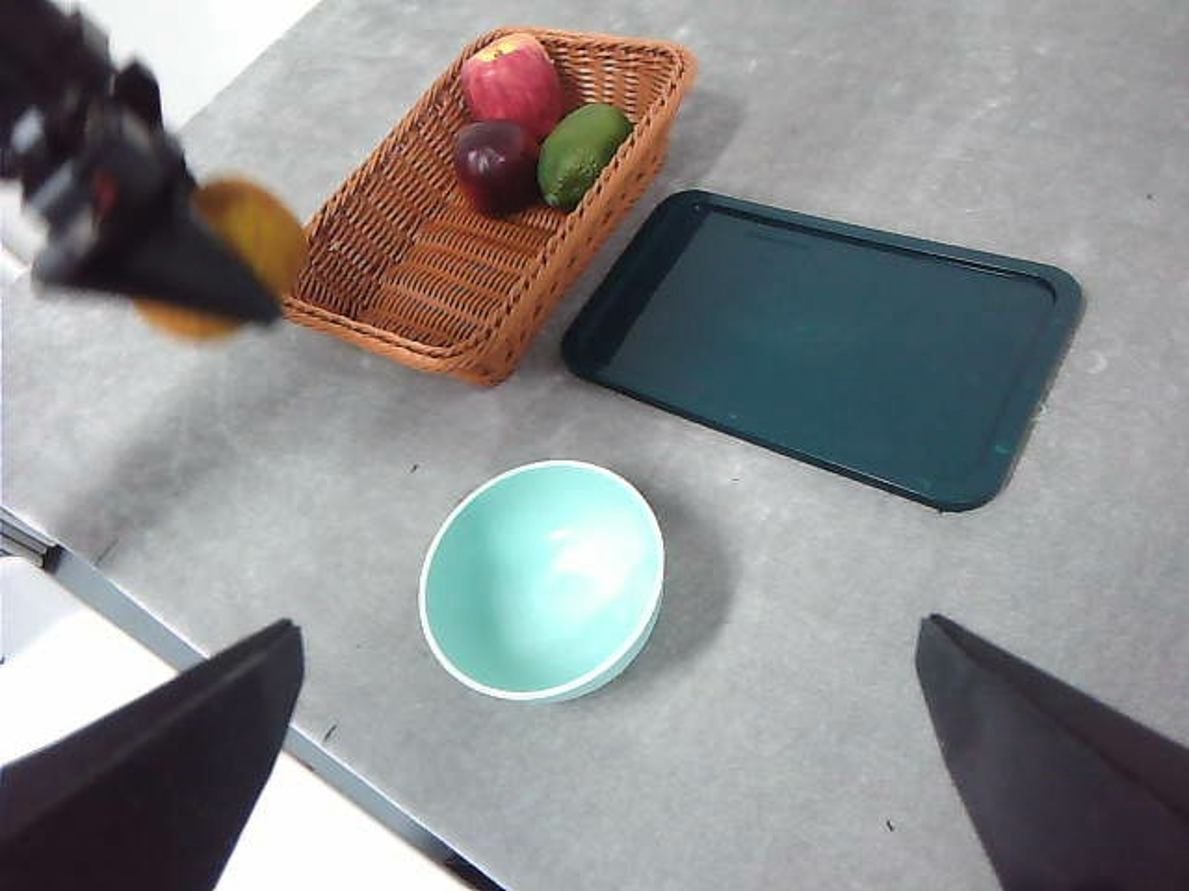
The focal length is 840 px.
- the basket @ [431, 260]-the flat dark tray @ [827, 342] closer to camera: the flat dark tray
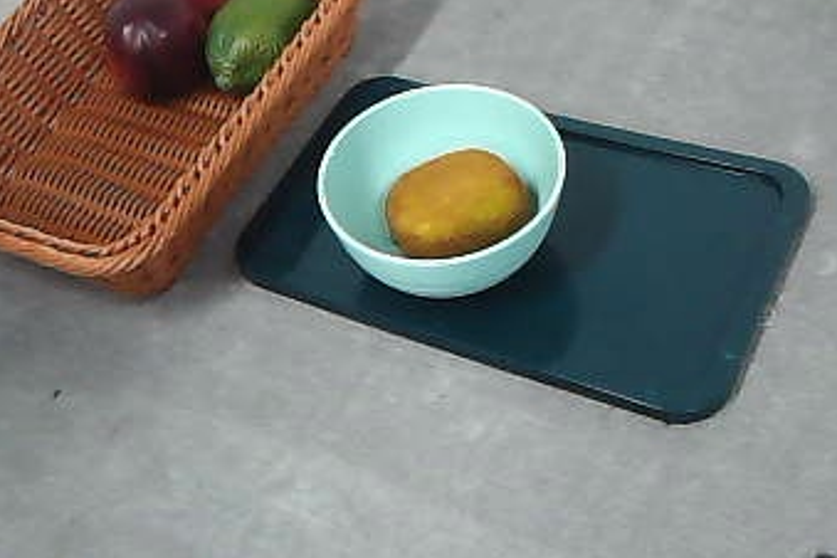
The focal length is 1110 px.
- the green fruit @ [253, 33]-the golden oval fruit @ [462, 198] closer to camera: the golden oval fruit
